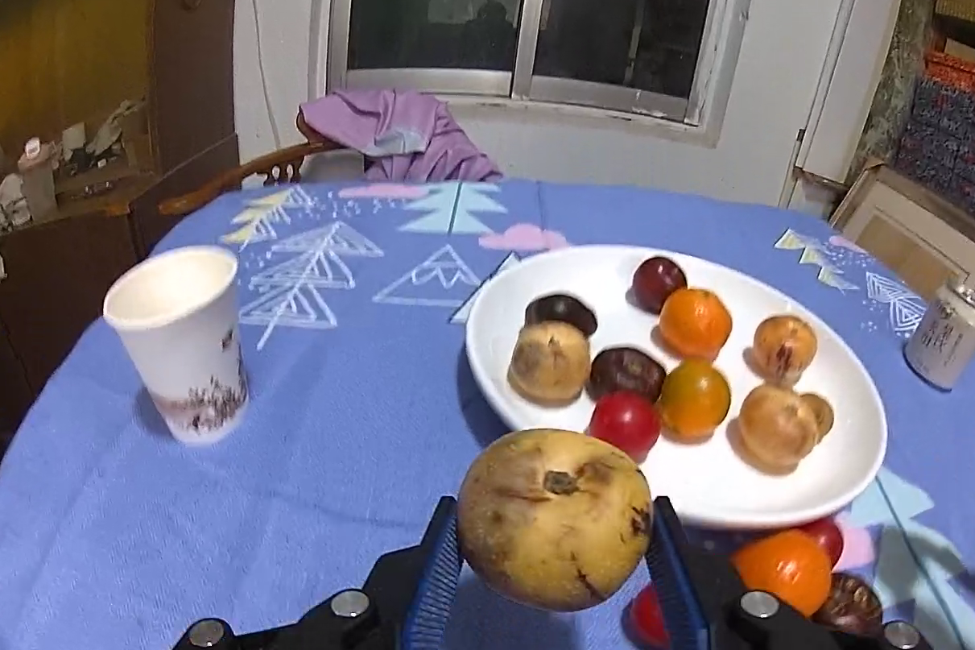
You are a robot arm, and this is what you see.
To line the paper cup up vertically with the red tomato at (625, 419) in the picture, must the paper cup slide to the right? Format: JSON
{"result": "yes"}

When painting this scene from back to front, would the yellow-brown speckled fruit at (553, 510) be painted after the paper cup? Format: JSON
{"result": "yes"}

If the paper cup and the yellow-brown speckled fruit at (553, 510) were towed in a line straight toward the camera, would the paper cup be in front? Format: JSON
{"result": "no"}

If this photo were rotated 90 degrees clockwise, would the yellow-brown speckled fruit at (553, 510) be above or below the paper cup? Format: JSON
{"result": "below"}

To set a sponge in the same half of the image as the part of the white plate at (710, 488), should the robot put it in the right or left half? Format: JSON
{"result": "right"}

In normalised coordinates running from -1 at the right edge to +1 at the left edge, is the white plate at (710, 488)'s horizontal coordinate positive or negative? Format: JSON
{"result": "negative"}

